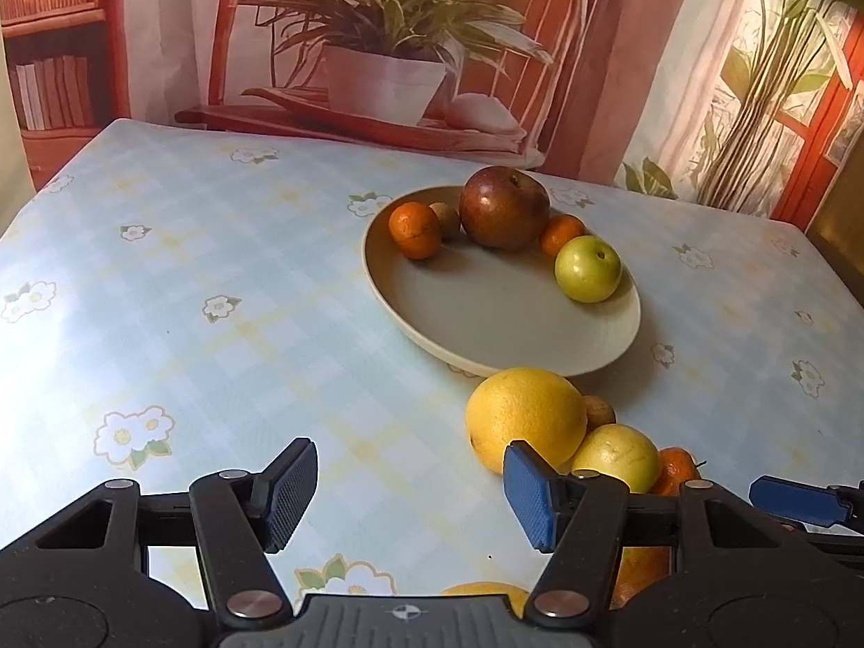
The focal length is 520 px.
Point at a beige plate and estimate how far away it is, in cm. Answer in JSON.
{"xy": [486, 312], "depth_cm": 34.3}
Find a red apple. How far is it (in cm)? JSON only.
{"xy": [505, 208], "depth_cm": 35.4}
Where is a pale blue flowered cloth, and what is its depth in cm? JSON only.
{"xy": [175, 312], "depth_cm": 31.0}
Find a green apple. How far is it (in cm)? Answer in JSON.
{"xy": [586, 268], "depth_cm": 34.0}
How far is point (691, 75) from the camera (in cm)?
53.3
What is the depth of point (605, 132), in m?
0.604
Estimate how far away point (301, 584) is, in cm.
21.0
